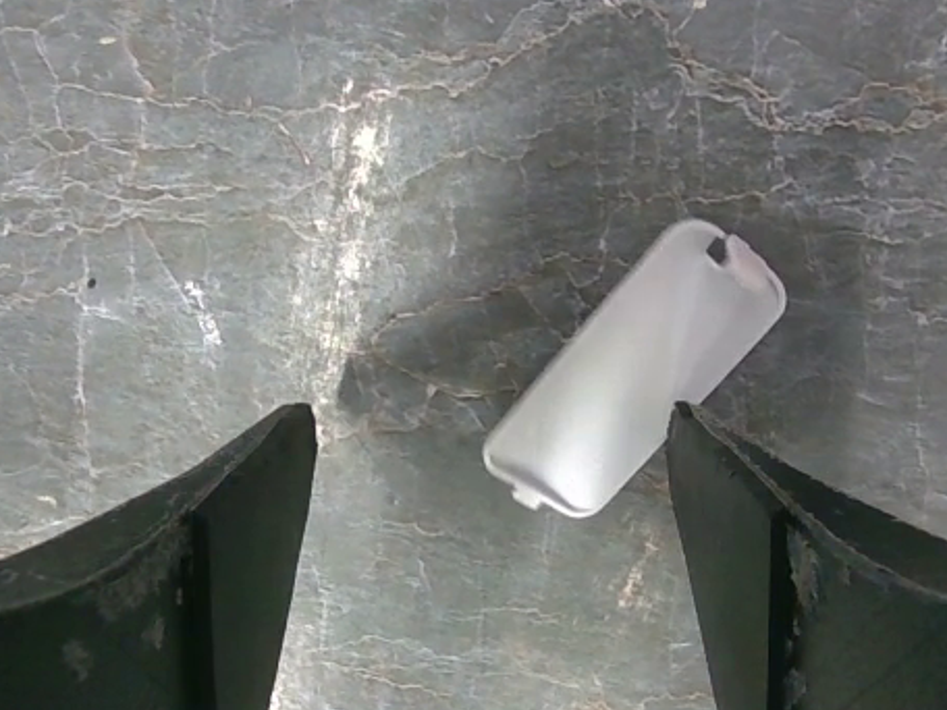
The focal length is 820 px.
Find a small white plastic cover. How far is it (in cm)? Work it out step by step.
Location: (698, 302)
Edge pixels: (520, 498), (746, 247)
Size in the image = sqrt((746 - 520)^2 + (498 - 247)^2) = 338 px
True size: about 6.4 cm
Distance = focal length * true size / size in the image = 820 * 6.4 / 338 = 15.5 cm
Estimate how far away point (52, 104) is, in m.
0.156
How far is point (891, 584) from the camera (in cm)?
6.9
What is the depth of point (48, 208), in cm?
16.2
